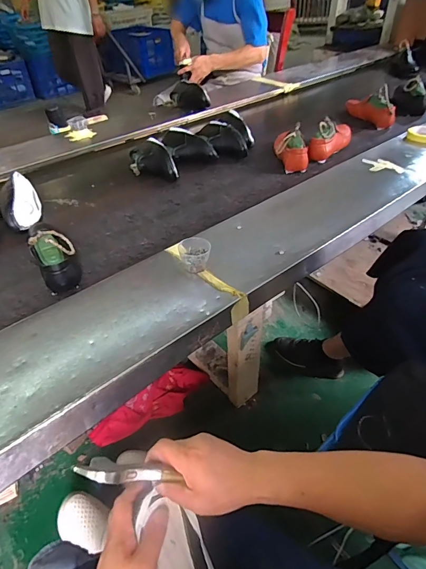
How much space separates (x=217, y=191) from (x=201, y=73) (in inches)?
42.50

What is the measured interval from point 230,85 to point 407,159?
113.2 centimetres

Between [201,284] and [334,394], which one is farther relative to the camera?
[334,394]

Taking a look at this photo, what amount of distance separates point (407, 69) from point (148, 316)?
79.37 inches

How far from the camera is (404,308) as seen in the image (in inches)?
39.02

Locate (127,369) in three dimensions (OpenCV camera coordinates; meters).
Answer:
(-0.132, 0.132, 0.567)

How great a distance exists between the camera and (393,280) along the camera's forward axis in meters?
1.038

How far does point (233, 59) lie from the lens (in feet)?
5.839

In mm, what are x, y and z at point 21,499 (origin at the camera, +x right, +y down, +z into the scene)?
(-568, 637, 1084)

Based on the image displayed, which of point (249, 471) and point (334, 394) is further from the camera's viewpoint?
point (334, 394)

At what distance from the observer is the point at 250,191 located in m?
1.055

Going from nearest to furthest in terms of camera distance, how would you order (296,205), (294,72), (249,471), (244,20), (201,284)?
1. (249,471)
2. (201,284)
3. (296,205)
4. (244,20)
5. (294,72)

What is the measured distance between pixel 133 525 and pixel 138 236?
2.102ft

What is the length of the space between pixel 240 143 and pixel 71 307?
2.563 ft

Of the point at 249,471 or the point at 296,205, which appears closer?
the point at 249,471

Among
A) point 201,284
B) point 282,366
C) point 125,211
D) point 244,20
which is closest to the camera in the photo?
point 201,284

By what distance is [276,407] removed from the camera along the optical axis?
128.1 centimetres

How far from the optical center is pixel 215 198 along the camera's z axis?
3.386 ft

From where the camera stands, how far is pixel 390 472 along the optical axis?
1.252 feet

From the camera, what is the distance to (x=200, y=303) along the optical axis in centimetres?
66.8

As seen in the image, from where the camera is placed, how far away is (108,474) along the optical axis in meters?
0.361

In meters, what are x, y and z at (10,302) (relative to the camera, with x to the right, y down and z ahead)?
(-0.417, 0.038, 0.753)

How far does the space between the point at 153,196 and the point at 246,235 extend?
1.192 feet
